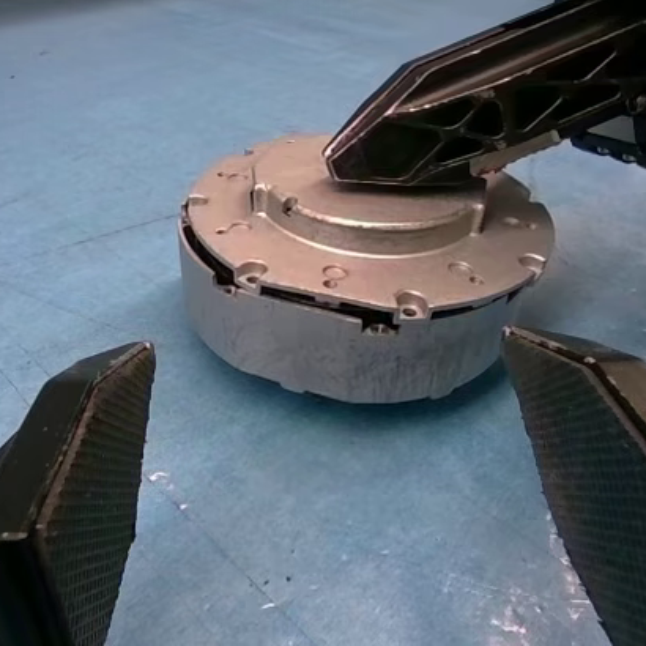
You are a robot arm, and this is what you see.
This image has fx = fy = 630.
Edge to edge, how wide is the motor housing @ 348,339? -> 4.8 cm
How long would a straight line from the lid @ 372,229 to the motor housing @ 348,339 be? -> 2.6 cm
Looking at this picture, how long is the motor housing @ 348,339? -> 7.9 cm
